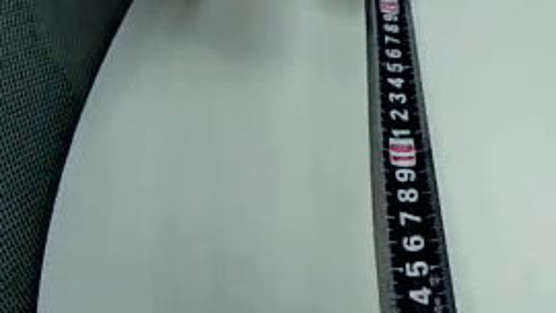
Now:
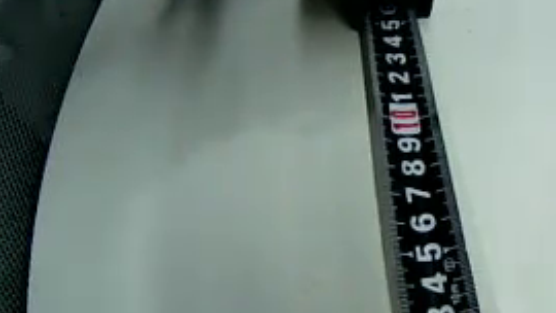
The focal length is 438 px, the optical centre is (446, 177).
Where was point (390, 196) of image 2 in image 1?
[384, 81]
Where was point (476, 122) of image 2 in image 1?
[450, 51]
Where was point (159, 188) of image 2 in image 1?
[206, 90]
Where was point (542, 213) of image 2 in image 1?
[493, 106]
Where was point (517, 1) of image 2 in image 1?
out of view
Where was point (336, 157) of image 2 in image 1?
[347, 68]
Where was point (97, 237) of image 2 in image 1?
[146, 126]
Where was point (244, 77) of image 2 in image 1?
[280, 20]
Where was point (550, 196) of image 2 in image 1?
[500, 97]
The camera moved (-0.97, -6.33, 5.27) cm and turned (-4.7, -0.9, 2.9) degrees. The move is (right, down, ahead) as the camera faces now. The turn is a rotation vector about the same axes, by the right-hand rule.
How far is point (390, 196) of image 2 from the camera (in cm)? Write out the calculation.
Match in image 1: (384, 81)
Lens distortion: small
With the camera's turn undone = (384, 81) rotated by (4.7, 0.9, -2.9) degrees = (384, 46)
Disparity in y = 46 - 196 = -150 px
Pixels from centre = 46 - 177 = -131 px
Depth = (focal length * move down - pixels from centre * move ahead) / disparity = (438 * (-6.33) - (-131) * 5.27) / (-150) = (-2772.54 - (-690.37)) / (-150) = -2082.17 / (-150) = 13.9 cm
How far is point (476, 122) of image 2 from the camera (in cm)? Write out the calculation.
Match in image 1: (450, 51)
Lens distortion: small
With the camera's turn undone = (450, 51) rotated by (4.7, 0.9, -2.9) degrees = (450, 11)
Disparity in y = 11 - 122 = -111 px
Pixels from centre = 11 - 177 = -166 px
Depth = (focal length * move down - pixels from centre * move ahead) / disparity = (438 * (-6.33) - (-166) * 5.27) / (-111) = (-2772.54 - (-874.82)) / (-111) = -1897.72 / (-111) = 17.1 cm
